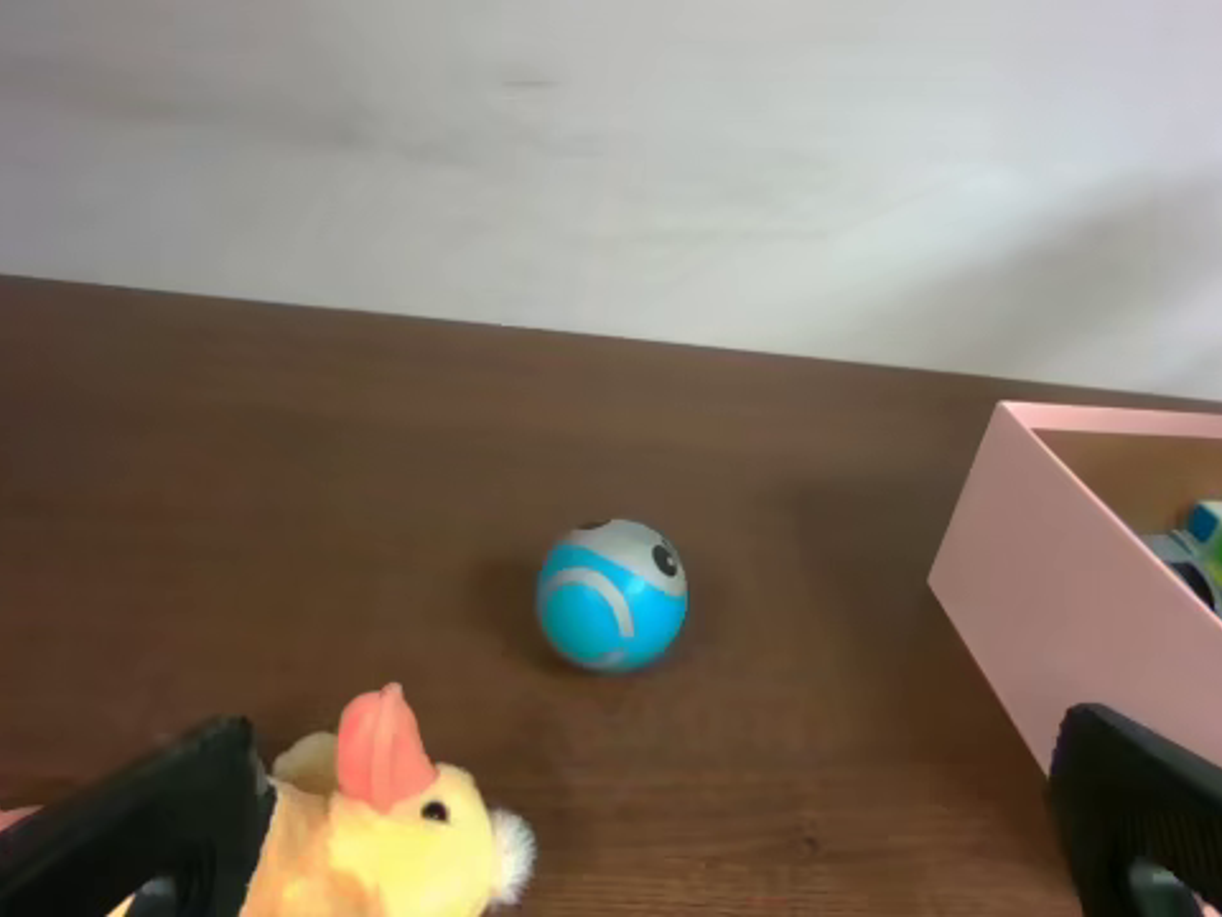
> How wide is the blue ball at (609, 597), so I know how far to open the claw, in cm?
~5.5 cm
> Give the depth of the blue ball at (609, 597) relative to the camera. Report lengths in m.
~0.297 m
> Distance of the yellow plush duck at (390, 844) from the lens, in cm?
~20.7 cm
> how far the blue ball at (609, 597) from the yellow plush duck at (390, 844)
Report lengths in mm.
~113 mm
